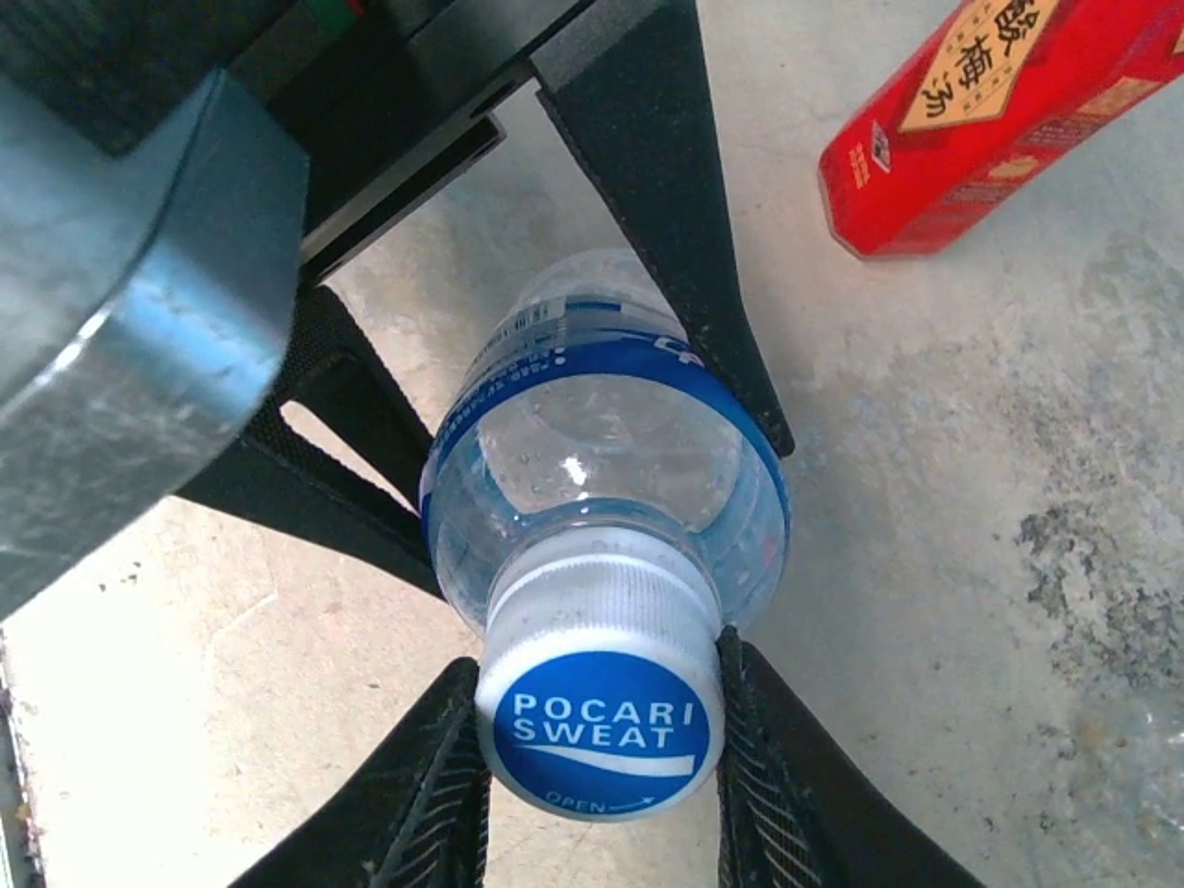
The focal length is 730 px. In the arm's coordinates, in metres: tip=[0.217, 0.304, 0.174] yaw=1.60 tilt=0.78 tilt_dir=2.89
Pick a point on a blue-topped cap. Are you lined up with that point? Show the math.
Blue-topped cap: pixel (594, 731)
Spot straight below the gripper: (603, 686)
Gap right in the image ≈ -0.004 m
Gap up in the image ≈ -0.004 m
Image right, in the arm's axes = (cos(yaw), sin(yaw)) = (cos(1.60), sin(1.60)) = (-0.029, 1.000)
Image up, in the arm's axes = (-sin(yaw), cos(yaw)) = (-1.000, -0.029)
Move = gap right × image right + gap up × image up = -0.004 × (-0.029, 1.000) + (-0.004) × (-1.000, -0.029) = (0.004, -0.004) m
Target = tip + move = (0.217, 0.304) + (0.004, -0.004) = (0.221, 0.300) m
Length of the move = √(0.004² + (-0.004)²) = 0.006 m
Lined up (within 0.02 m)? 0.006 < 0.02, so yes
